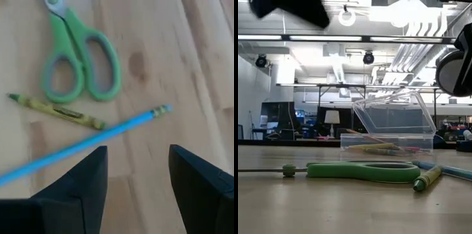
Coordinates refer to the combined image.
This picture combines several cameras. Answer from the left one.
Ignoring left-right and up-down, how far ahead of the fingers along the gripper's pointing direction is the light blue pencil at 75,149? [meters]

0.07 m.

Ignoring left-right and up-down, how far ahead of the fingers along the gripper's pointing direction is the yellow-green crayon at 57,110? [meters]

0.08 m.

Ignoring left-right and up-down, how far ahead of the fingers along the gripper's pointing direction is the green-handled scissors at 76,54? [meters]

0.12 m.

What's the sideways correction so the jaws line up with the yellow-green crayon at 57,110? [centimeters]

Left: 7 cm.

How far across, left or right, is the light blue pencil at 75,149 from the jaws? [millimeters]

Left: 48 mm.

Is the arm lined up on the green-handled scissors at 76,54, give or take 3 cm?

No.

